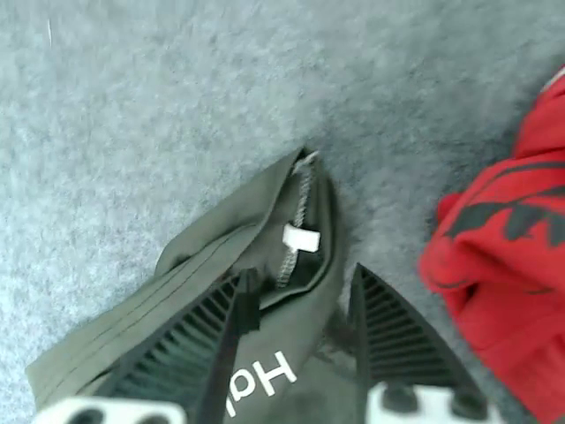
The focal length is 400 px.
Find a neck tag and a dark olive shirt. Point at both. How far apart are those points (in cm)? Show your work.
Neck tag: at (301, 239), depth ≈ 20.4 cm
Dark olive shirt: at (190, 276), depth ≈ 21.5 cm
Offset across the image ≈ 6.3 cm
Depth offset = 21.5 − 20.4 = 1.1 cm
Total distance = √(offset across the image² + depth offset²) = √(6.3² + 1.1²) = 6.4 cm
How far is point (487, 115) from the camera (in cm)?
23.2
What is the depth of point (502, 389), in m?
0.229
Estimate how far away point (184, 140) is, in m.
0.256
